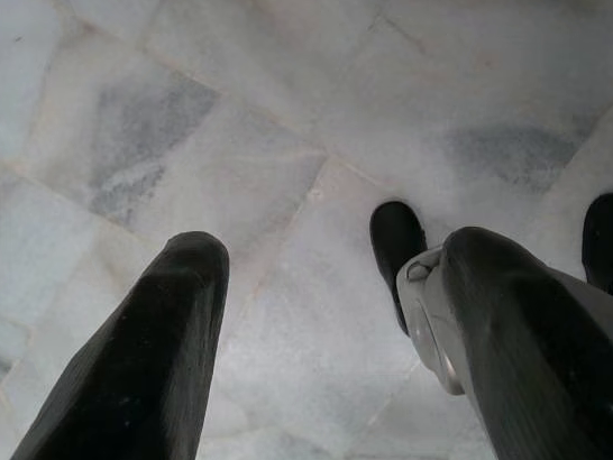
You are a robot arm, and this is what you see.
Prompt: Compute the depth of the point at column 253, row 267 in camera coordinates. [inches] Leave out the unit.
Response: 26.5

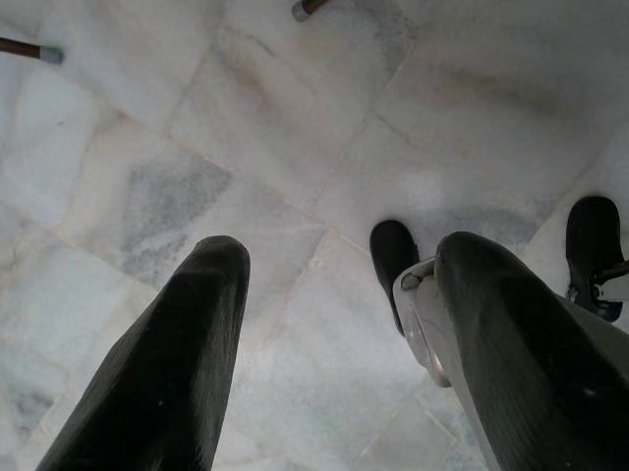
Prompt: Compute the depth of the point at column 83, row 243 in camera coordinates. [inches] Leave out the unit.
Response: 28.1

